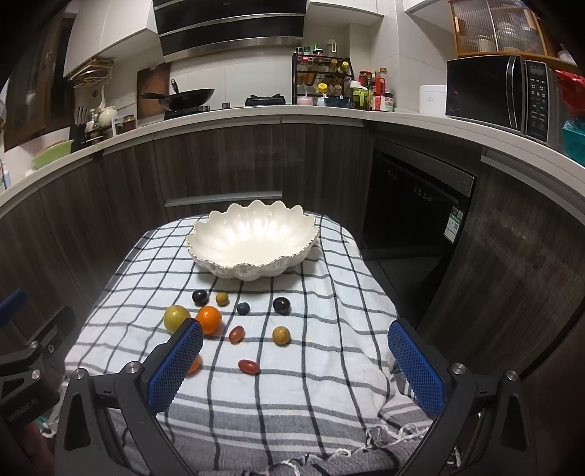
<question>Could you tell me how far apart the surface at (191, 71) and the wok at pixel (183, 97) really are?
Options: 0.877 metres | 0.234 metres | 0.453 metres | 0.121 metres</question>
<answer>0.453 metres</answer>
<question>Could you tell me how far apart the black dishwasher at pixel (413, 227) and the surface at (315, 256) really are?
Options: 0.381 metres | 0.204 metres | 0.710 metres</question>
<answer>0.381 metres</answer>
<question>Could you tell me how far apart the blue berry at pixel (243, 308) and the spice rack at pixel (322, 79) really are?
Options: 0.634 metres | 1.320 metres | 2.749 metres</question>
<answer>1.320 metres</answer>
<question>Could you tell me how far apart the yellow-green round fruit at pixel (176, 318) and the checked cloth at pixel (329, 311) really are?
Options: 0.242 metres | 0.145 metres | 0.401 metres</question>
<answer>0.242 metres</answer>
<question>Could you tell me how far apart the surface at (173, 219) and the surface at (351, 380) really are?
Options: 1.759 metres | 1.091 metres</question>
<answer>1.091 metres</answer>
